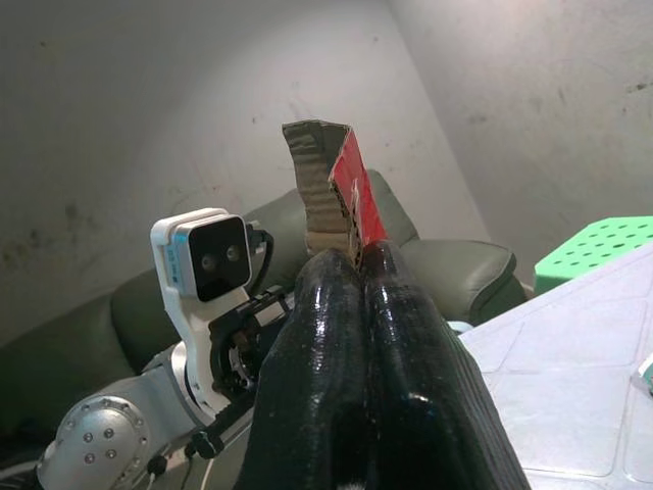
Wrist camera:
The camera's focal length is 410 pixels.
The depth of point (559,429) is 32 cm.
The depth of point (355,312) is 7 cm.
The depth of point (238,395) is 22 cm.
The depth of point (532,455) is 31 cm.
